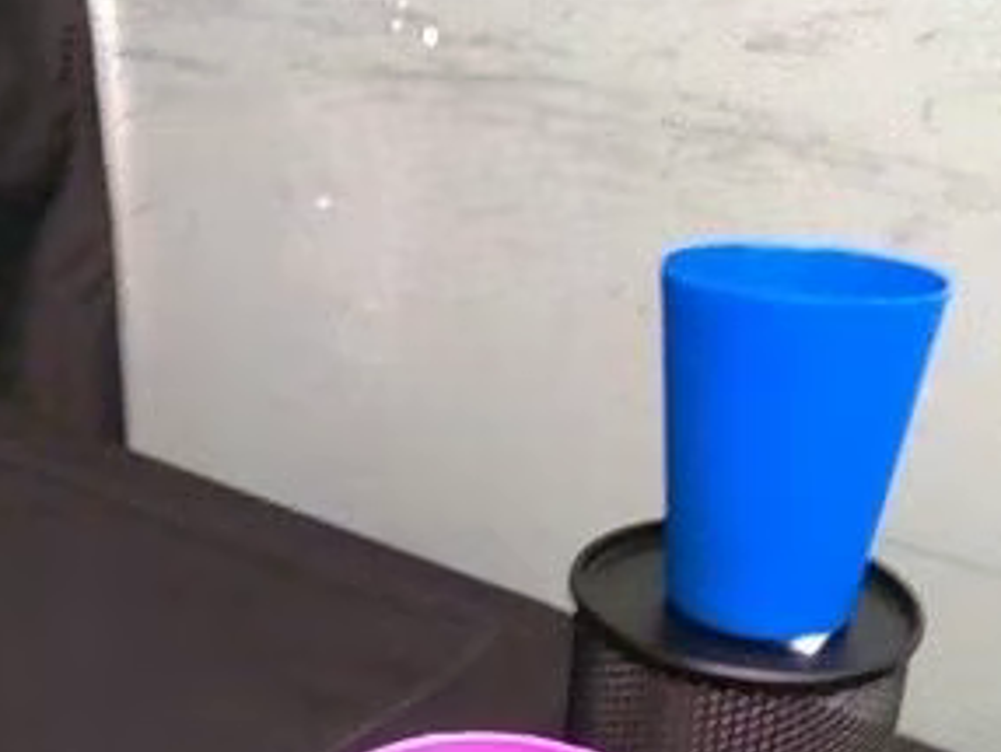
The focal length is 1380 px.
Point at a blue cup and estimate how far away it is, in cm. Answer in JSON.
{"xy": [796, 348], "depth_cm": 28.5}
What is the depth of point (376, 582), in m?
0.557
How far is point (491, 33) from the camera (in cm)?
81.0
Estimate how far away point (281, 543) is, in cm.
58.6
